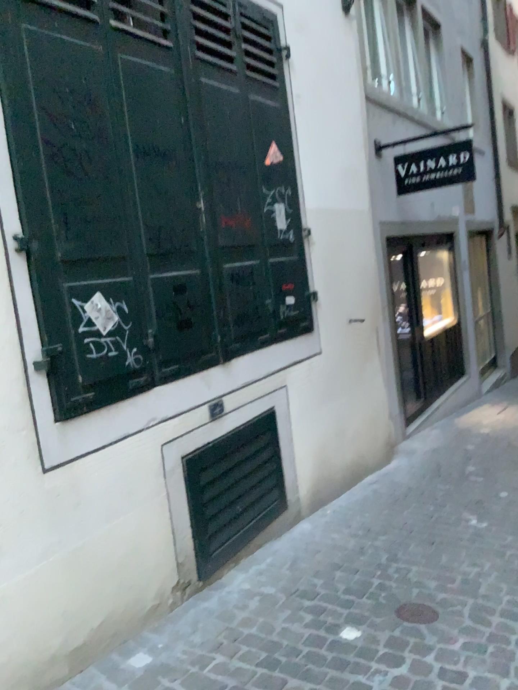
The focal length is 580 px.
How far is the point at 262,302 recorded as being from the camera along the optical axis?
3.41m

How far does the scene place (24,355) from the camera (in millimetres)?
2039

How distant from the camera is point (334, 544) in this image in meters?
3.29

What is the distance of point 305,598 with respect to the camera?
269 cm

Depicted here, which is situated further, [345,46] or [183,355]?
[345,46]

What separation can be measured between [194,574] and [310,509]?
1.21 m

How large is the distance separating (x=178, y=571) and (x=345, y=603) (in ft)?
2.56

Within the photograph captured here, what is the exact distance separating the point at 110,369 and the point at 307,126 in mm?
2395

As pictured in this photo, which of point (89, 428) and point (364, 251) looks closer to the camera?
point (89, 428)

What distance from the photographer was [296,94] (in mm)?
3822

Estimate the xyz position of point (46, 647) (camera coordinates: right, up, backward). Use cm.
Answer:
(-76, -111, -206)

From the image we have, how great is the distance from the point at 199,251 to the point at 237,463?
117cm

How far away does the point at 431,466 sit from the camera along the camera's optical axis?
478 cm

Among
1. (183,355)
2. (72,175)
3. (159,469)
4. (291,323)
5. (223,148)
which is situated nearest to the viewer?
(72,175)

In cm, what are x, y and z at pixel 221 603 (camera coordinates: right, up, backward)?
(-17, -123, -267)

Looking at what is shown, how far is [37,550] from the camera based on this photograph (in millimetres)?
2037

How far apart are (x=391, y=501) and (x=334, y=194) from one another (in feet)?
7.33

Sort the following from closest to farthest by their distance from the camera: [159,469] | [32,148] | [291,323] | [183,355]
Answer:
1. [32,148]
2. [159,469]
3. [183,355]
4. [291,323]

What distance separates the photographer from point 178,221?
9.05 ft

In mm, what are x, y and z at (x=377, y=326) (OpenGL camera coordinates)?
(1025, 97, -4934)

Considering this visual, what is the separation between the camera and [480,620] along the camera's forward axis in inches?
97.4

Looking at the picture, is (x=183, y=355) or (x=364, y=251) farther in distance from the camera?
(x=364, y=251)

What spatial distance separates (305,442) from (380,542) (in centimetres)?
78
